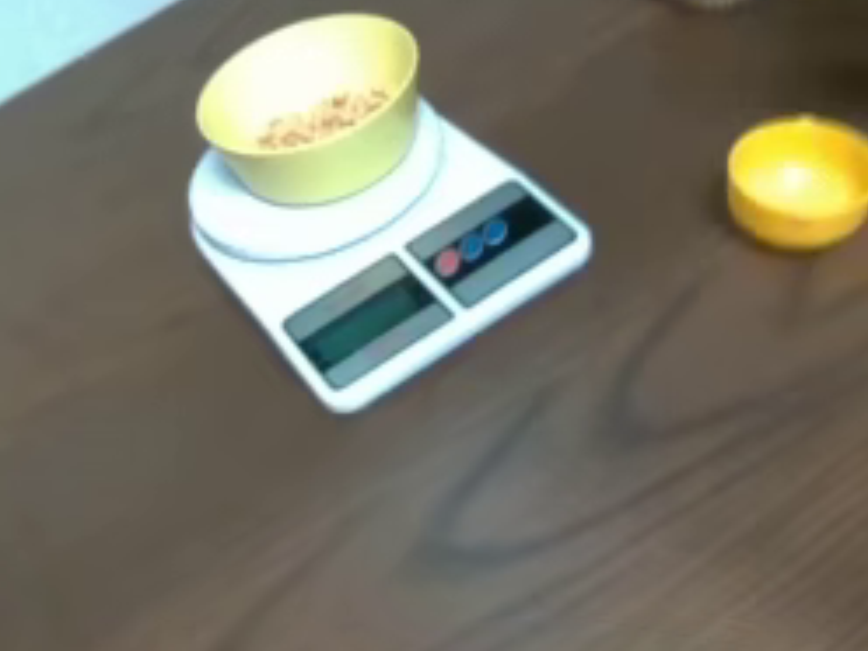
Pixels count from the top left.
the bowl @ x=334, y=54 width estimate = 11.5 cm.
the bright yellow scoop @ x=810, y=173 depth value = 52.2 cm.
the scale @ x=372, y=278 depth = 56.1 cm.
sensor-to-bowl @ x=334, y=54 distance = 62.3 cm.
